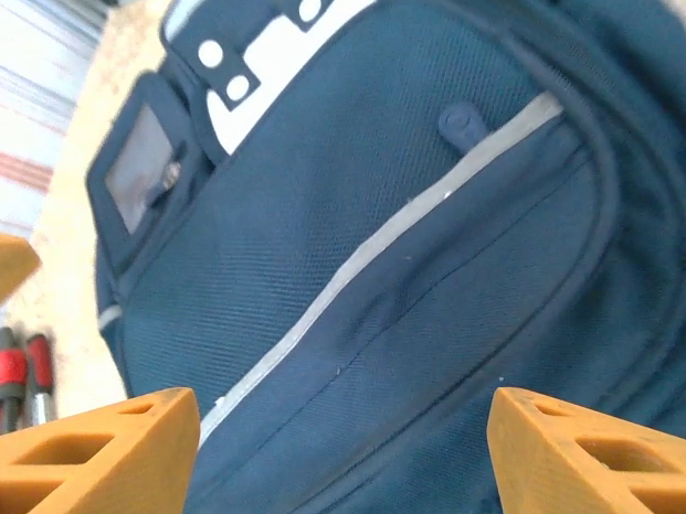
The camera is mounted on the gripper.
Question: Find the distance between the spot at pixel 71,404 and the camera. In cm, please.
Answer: approximately 41.6 cm

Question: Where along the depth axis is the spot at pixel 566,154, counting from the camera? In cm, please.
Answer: approximately 14.1 cm

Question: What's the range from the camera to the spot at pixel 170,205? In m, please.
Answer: approximately 0.270 m

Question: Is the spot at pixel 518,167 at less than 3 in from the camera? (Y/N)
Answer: N

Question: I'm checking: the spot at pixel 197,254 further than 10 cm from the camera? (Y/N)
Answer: Y

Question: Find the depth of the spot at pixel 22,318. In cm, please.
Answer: approximately 50.9 cm

